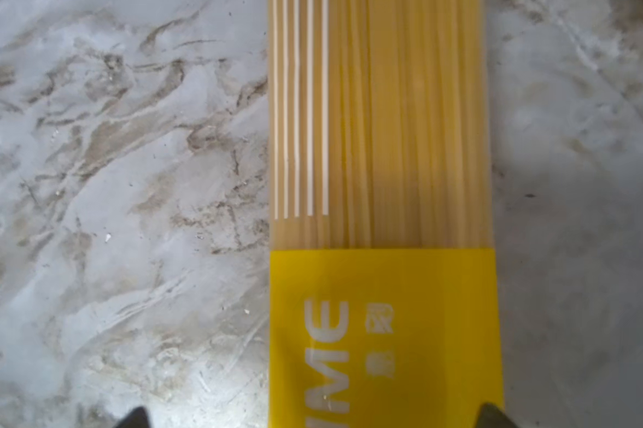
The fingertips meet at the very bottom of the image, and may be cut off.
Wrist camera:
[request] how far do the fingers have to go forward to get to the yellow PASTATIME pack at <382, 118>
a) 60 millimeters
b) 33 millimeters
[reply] a)
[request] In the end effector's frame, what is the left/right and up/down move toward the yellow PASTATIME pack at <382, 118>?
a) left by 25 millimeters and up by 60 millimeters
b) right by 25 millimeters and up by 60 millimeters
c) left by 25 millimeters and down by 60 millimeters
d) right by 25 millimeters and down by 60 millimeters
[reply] b)
